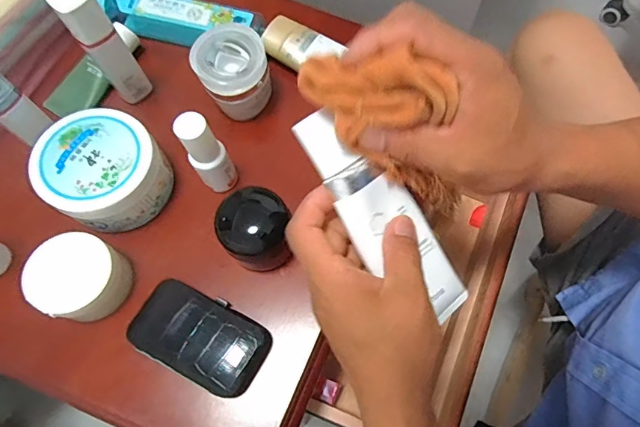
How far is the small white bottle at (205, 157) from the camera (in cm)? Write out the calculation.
Edge pixels: (179, 114), (231, 189)
Physical size ≈ 7.8 cm
Size in pixels = √((231 - 179)² + (189 - 114)²) = 91 px
Focal length ≈ 440 px
Distance = focal length · physical size / size in pixels = 440 · 7.8 / 91 = 37.7 cm
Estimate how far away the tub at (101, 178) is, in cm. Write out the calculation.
Edge pixels: (27, 172), (174, 172)
Physical size ≈ 12.8 cm
Size in pixels = 174 - 27 = 147 px
Distance = focal length · physical size / size in pixels = 440 · 12.8 / 147 = 38.3 cm
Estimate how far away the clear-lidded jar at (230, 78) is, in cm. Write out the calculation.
Edge pixels: (235, 23), (235, 120)
Physical size ≈ 9.4 cm
Size in pixels = 120 - 23 = 97 px
Distance = focal length · physical size / size in pixels = 440 · 9.4 / 97 = 42.6 cm
